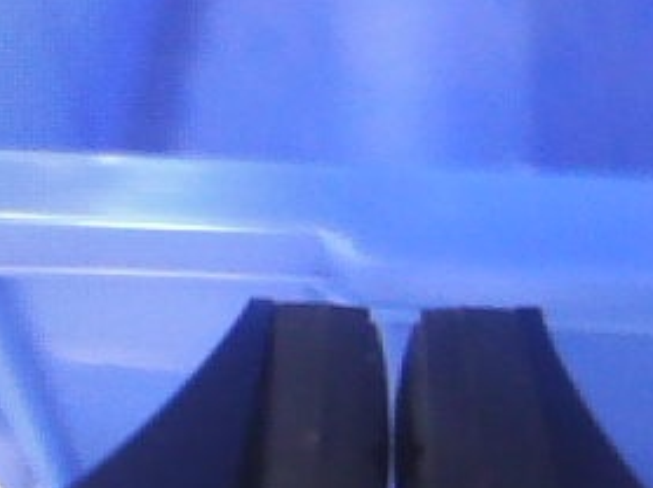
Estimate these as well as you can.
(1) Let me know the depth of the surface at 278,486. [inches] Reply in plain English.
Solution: Around 4 inches.
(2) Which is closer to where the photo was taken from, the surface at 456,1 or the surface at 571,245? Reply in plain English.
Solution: The surface at 571,245, I think.
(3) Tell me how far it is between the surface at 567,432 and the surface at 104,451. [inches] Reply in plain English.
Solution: Somewhere around 9 inches.
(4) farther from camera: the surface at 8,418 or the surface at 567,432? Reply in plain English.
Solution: Probably the surface at 8,418.
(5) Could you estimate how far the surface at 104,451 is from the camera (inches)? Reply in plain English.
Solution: It's 12 inches away.
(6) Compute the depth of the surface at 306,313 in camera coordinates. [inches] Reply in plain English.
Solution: It's 5 inches away.
